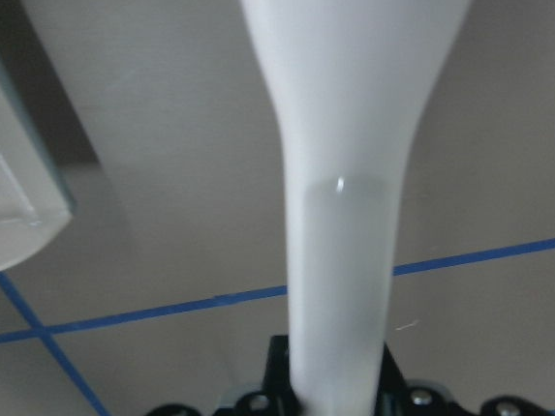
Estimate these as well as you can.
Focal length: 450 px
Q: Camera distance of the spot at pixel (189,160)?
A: 27 centimeters
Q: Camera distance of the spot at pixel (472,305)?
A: 37 centimeters
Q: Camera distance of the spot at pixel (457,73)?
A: 25 centimeters
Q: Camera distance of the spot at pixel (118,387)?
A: 42 centimeters
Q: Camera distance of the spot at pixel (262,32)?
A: 12 centimeters
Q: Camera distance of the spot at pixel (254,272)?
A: 34 centimeters
